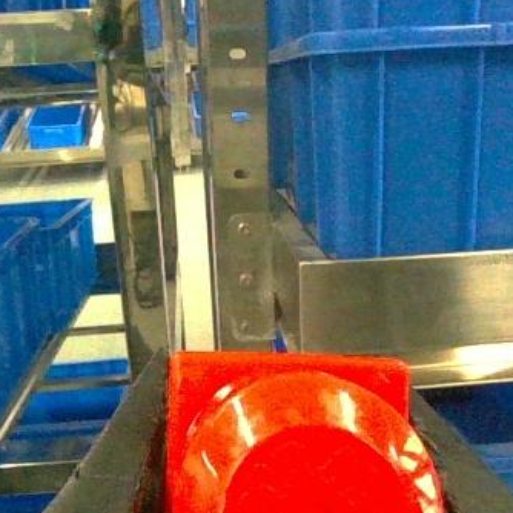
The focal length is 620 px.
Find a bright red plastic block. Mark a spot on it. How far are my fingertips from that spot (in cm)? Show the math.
Where the fingertips would meet: at (268, 370), depth ≈ 10.1 cm
Bright red plastic block: at (301, 476), depth ≈ 6.5 cm
Forward = object depth − fingertip depth = 6.5 − 10.1 = -3.6 cm
Right of the fingertips ≈ 0.0 cm
Down from the fingertips ≈ 0.3 cm
Total distance = √(forward² + right² + down²) = √((-3.6)² + 0.0² + 0.3²) = 3.6 cm
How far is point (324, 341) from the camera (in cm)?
45.5
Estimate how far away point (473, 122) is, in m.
0.422
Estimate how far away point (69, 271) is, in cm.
105.0
